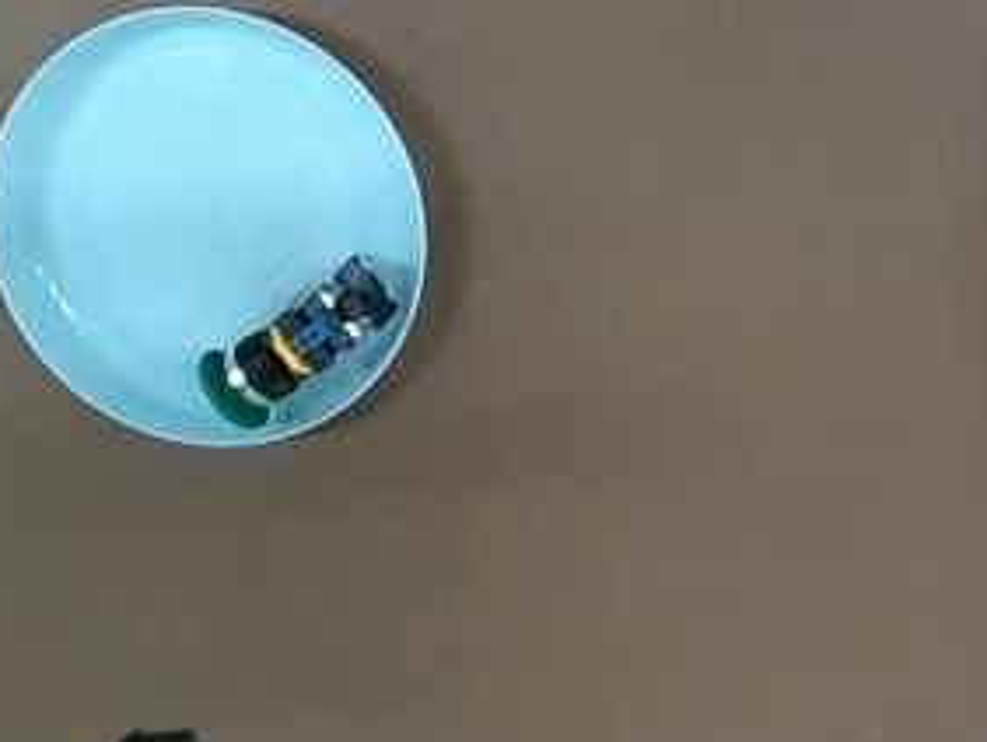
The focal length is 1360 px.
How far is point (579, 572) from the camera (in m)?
0.597
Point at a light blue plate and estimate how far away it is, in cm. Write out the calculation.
Pixel: (190, 169)
Opposite edges: (206, 8), (206, 446)
Size in the image = 446 - 8 = 438 px
Real size ~ 18.3 cm
Distance = focal length * real size / size in the image = 1360 * 18.3 / 438 = 56.8 cm
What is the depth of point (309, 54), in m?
0.549
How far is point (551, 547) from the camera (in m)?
0.596
